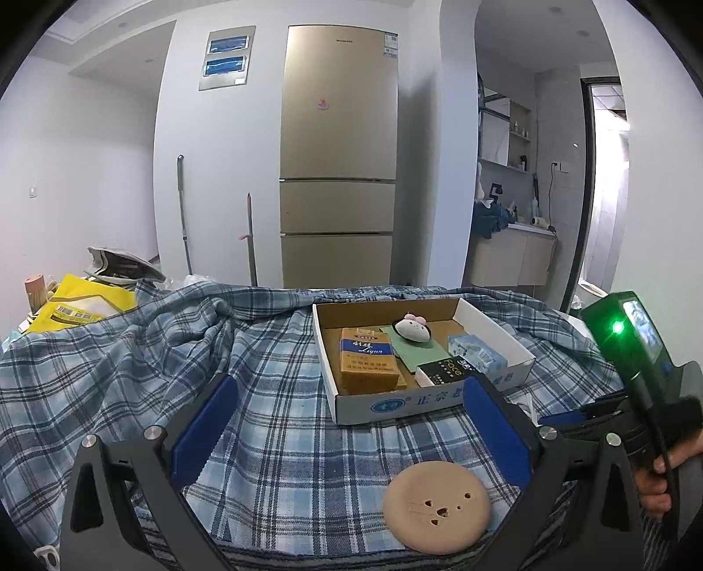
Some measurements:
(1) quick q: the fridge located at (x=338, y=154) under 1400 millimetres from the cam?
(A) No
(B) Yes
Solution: (B)
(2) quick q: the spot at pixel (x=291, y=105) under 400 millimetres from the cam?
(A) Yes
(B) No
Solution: (B)
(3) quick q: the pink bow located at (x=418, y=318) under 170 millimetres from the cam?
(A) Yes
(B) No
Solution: (B)
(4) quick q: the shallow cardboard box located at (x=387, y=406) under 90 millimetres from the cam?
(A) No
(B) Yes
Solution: (A)
